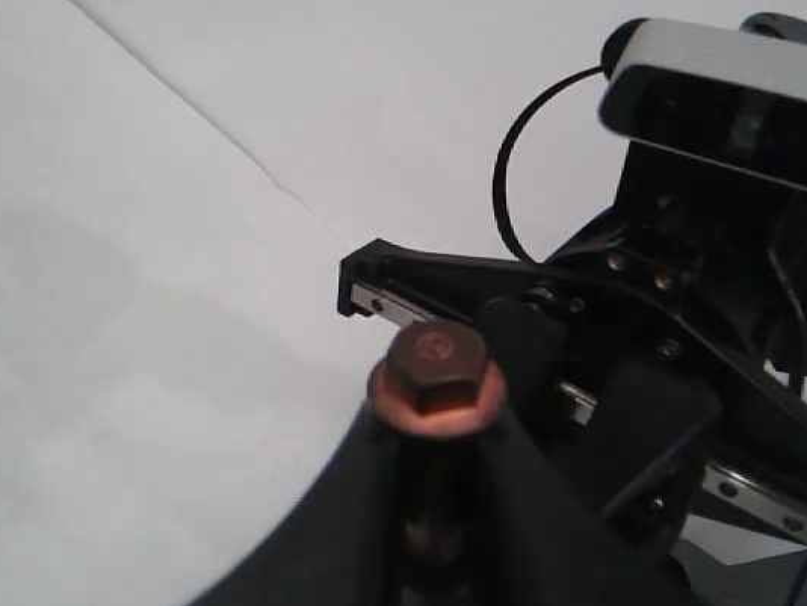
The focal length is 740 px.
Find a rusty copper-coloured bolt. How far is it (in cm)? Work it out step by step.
Location: (435, 387)
Edge pixels: (371, 379), (503, 379)
Size in pixels = 503 − 371 = 132 px
True size ≈ 1.9 cm
Depth = focal length × true size / size in pixels = 740 × 1.9 / 132 = 10.7 cm
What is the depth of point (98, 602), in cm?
38.1
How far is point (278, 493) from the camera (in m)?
0.495
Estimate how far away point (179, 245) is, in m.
0.576
